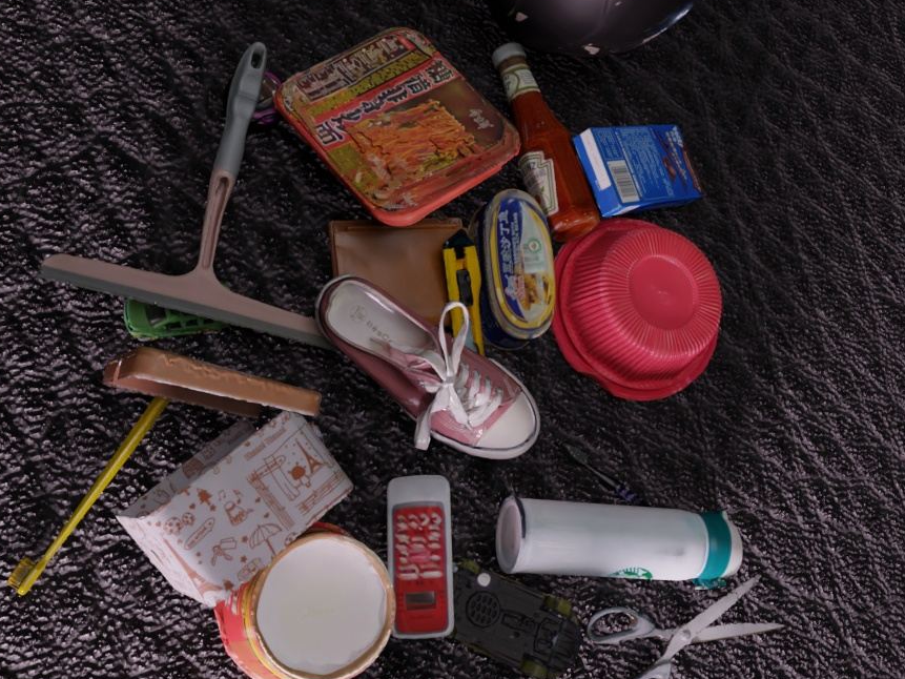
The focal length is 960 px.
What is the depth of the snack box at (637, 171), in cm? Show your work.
Opposite edges: (589, 185), (686, 149)
Real span across the line of sight: about 10.5 cm
Span in pixels = sqrt((686 - 589)^2 + (185 - 149)^2) = 103 px
Depth = focal length * real span / span in pixels = 960 * 10.5 / 103 = 97.9 cm
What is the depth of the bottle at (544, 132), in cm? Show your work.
Opposite edges: (503, 44), (577, 237)
Real span across the line of sight: about 20.6 cm
Span in pixels = sqrt((577 - 503)^2 + (237 - 44)^2) = 207 px
Depth = focal length * real span / span in pixels = 960 * 20.6 / 207 = 95.5 cm
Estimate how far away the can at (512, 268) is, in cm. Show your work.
Opposite edges: (504, 189), (524, 345)
Real span across the line of sight: about 15.0 cm
Span in pixels = sqrt((524 - 504)^2 + (345 - 189)^2) = 157 px
Depth = focal length * real span / span in pixels = 960 * 15.0 / 157 = 91.7 cm
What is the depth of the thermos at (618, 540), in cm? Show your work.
Opposite edges: (494, 533), (743, 550)
Real span across the line of sight: about 22.6 cm
Span in pixels = sqrt((743 - 494)^2 + (550 - 533)^2) = 250 px
Depth = focal length * real span / span in pixels = 960 * 22.6 / 250 = 86.8 cm
